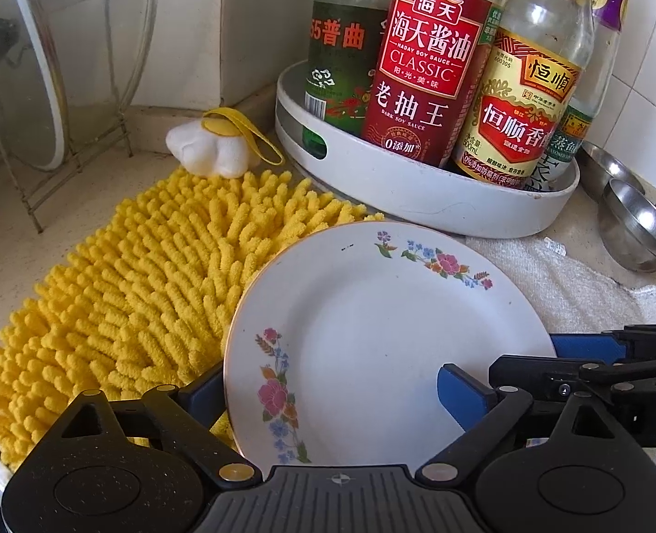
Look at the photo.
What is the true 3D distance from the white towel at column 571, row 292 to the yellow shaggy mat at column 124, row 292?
0.298 m

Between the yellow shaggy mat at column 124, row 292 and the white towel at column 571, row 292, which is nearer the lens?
The yellow shaggy mat

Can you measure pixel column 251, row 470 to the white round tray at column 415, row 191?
0.181 m

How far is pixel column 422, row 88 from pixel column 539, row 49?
0.072 m

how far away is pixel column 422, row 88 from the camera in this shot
0.162 m

